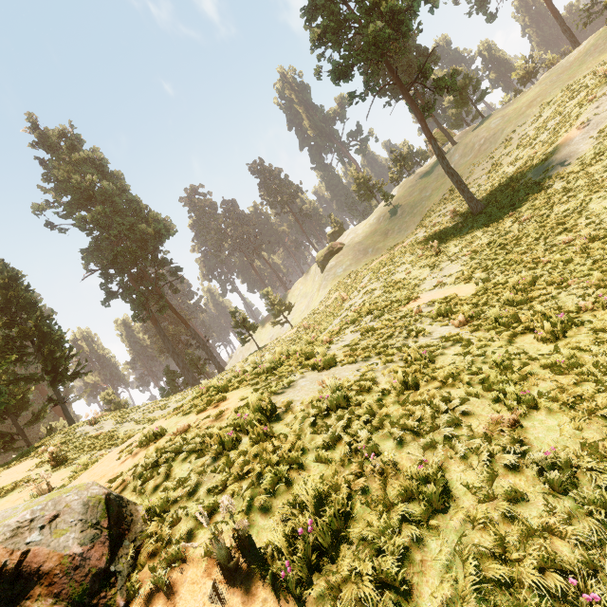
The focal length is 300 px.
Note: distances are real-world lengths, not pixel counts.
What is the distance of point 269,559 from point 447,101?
3435 inches

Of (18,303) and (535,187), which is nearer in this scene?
(535,187)

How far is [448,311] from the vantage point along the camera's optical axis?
366 inches

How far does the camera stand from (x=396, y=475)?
153 inches

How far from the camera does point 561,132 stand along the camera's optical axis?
1981cm

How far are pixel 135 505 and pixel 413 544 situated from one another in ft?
12.6

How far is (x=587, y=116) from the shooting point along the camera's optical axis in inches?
709

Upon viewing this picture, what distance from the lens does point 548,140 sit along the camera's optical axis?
68.5 ft

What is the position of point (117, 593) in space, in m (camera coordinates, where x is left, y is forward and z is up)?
(2.01, 3.27, -3.12)

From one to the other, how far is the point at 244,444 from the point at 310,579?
2349mm

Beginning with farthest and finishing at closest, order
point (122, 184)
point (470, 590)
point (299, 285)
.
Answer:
point (299, 285) > point (122, 184) > point (470, 590)

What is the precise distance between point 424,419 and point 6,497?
13653 mm

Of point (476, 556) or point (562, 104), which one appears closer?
point (476, 556)

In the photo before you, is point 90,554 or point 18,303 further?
point 18,303

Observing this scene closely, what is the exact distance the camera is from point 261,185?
7638 cm

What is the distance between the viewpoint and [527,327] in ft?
21.6

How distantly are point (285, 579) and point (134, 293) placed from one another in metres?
39.3

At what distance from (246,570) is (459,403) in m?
3.57

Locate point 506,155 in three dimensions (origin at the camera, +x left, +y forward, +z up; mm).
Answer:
(-18151, 27078, 13243)

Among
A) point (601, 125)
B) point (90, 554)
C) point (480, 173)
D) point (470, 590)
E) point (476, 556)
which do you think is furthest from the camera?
point (480, 173)

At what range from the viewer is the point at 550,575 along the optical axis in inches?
104

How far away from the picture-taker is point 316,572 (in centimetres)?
313

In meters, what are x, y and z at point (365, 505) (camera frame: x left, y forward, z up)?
(-0.74, 3.60, -2.40)
